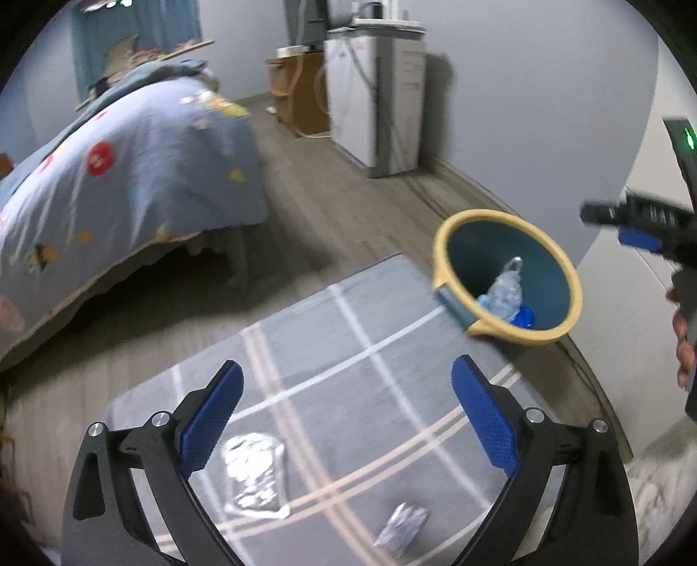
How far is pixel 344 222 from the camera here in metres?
0.825

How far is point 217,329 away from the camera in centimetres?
59.7

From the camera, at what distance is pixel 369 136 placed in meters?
0.866

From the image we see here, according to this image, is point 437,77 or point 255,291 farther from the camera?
point 437,77

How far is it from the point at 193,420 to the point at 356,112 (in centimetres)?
105.1

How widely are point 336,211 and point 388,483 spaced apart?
79.3 cm

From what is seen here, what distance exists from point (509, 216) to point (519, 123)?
17.12 inches

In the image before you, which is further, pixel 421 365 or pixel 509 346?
pixel 509 346

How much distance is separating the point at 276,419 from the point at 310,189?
0.870 meters

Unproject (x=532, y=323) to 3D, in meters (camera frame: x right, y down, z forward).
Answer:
(0.344, 0.068, 0.415)

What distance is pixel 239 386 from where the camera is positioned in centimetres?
10.6

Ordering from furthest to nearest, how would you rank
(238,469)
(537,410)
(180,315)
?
(180,315) → (238,469) → (537,410)

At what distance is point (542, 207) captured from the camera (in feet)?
2.056

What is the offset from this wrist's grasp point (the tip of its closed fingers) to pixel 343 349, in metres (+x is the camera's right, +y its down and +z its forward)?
(-0.006, 0.039, 0.185)

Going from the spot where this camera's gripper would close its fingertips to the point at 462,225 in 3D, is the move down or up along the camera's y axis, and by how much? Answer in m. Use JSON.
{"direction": "up", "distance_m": 0.139}

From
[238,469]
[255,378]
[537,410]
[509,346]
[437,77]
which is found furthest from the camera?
[437,77]

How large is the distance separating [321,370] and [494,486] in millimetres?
244

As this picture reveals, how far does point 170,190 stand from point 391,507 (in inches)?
23.94

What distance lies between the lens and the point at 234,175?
48.4 cm

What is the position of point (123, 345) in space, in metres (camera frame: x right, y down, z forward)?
(-0.650, 0.166, 0.556)

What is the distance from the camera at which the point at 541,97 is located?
0.443m

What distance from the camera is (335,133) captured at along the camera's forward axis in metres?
1.103

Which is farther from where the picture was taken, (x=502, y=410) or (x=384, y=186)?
(x=384, y=186)

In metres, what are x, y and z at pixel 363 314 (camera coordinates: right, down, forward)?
(0.019, 0.035, 0.343)

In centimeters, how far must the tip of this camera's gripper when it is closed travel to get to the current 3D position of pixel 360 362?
18.2

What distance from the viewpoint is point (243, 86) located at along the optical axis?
2130 mm

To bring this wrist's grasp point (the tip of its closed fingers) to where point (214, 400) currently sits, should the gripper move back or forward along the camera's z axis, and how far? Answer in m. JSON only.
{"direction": "back", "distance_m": 0.048}
